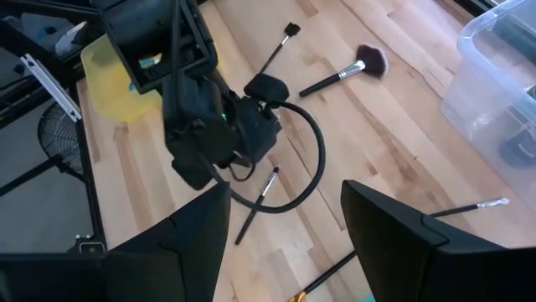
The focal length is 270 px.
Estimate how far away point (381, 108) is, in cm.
42.5
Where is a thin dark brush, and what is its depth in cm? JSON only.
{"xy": [371, 54], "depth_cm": 45.3}
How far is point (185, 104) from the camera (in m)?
0.217
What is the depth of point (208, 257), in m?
0.077
